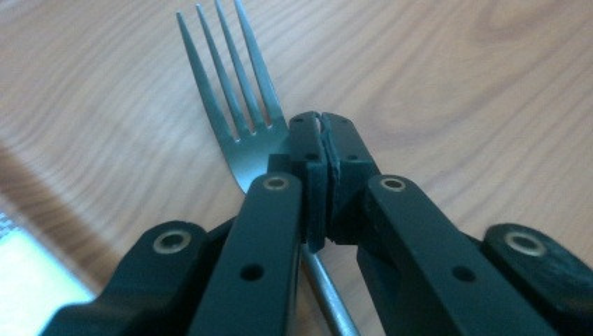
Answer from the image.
- How much further from the camera does the spot at (x=427, y=100) appear to be than the spot at (x=168, y=91)?
- approximately 21 mm
- What's the distance to the spot at (x=269, y=87) from the camera position?
- approximately 105 mm
- What's the range from the camera to the spot at (x=51, y=238)?
- approximately 84 mm
- What depth does the camera see the metal fork seen at (x=241, y=116) at?
- approximately 103 mm
- For my depth test, please say which of the spot at (x=181, y=198) and the spot at (x=554, y=312) is the farther object.
- the spot at (x=181, y=198)
- distance from camera to the spot at (x=206, y=245)?
- approximately 62 mm
